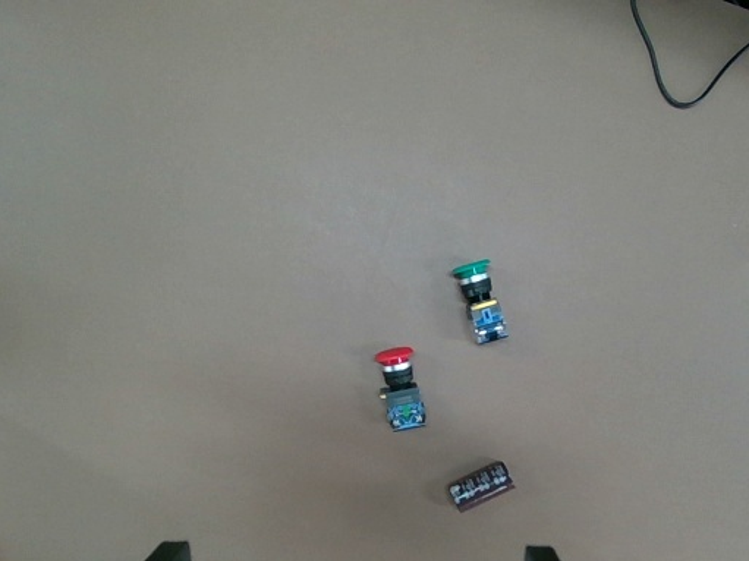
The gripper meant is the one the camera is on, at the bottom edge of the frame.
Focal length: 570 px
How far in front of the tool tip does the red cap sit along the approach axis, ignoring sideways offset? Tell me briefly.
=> That'd be 39.1 centimeters.
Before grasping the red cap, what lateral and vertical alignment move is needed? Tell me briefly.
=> You'd go 1.3 centimeters to the right and 1.3 centimeters up.
